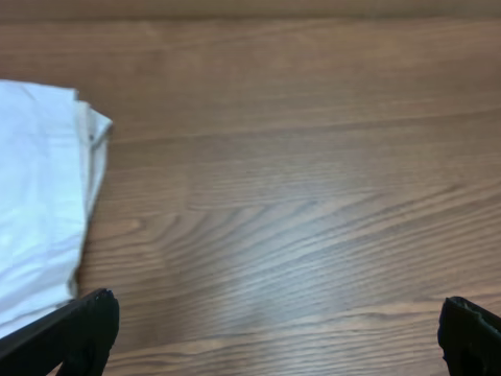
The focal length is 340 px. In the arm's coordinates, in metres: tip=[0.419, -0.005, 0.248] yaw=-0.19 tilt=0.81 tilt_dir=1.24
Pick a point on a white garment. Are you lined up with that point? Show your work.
White garment: pixel (25, 135)
Where the gripper would land if lowered straight down: (243, 309)
Error right in the picture ≈ -0.203 m
Error up in the picture ≈ 0.146 m
Picture right, in the arm's axes = (cos(yaw), sin(yaw)) = (cos(-0.19), sin(-0.19)) = (0.982, -0.189)
Picture up, in the arm's axes = (-sin(yaw), cos(yaw)) = (0.189, 0.982)
Move = error right · picture right + error up · picture up = -0.203 · (0.982, -0.189) + 0.146 · (0.189, 0.982) = (-0.172, 0.182) m
Goal = tip + move = (0.419, -0.005) + (-0.172, 0.182) = (0.247, 0.177) m
Distance to move = √((-0.172)² + 0.182²) = 0.250 m
Lined up (within 0.02 m)? 0.250 ≥ 0.02, so no
